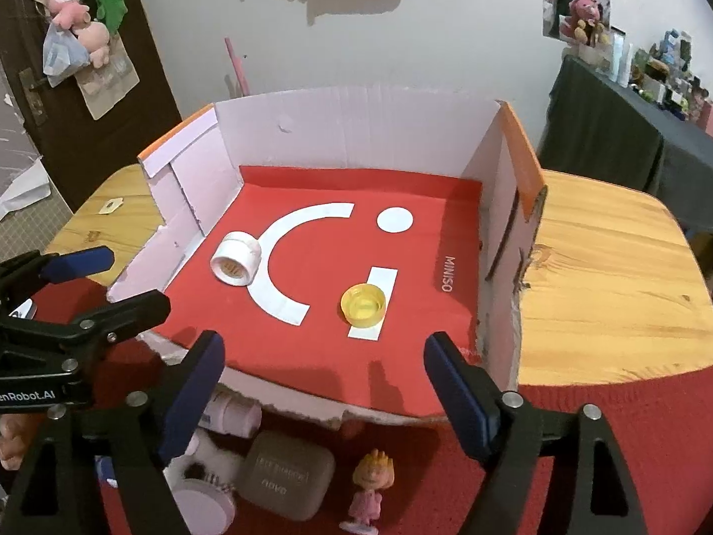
Which way does the box at column 364, row 134 need to move relative to the camera to reach the small figurine, farther or closer?
closer
Assess: is the cap at column 362, row 304 too wide for a finger spread of 15 millimetres? True or false?
true
Determine whether the white lid must move left or right to become horizontally centred in the image.
right
